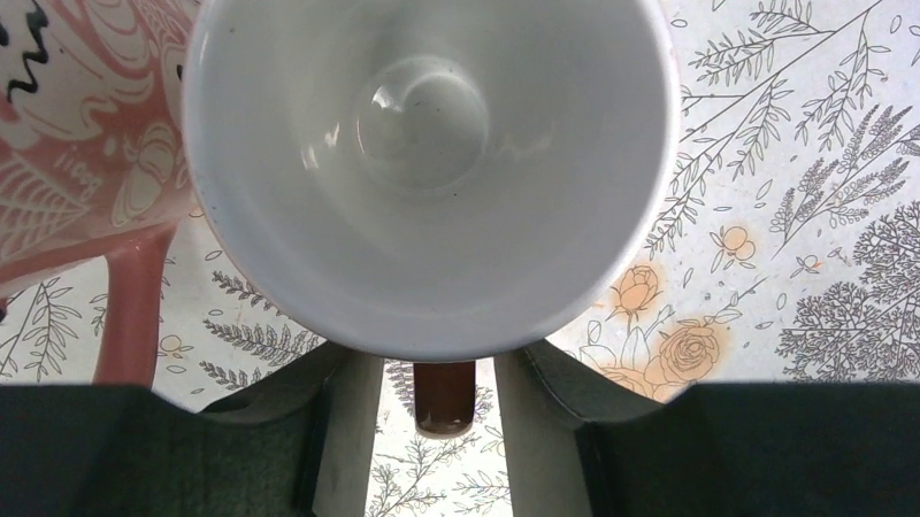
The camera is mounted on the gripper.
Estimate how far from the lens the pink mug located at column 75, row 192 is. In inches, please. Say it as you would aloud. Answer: Three inches
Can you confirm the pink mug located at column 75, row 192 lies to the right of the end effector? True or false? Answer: False
